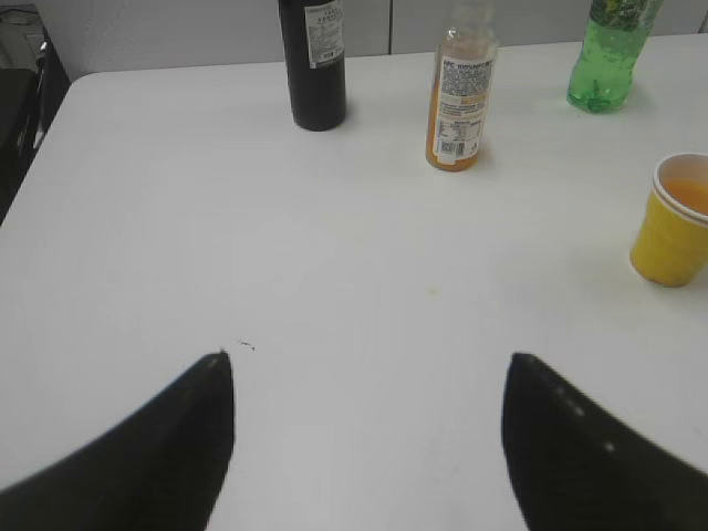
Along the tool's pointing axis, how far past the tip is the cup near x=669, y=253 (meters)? 0.277
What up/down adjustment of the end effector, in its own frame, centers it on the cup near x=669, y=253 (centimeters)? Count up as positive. -7.3
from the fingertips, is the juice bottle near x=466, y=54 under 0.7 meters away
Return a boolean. true
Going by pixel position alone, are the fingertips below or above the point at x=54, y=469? above
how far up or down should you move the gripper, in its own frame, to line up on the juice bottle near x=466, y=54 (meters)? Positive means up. 0.065
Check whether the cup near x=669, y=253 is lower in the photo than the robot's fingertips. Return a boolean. false
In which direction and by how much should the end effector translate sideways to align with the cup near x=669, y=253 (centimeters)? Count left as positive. -22.6
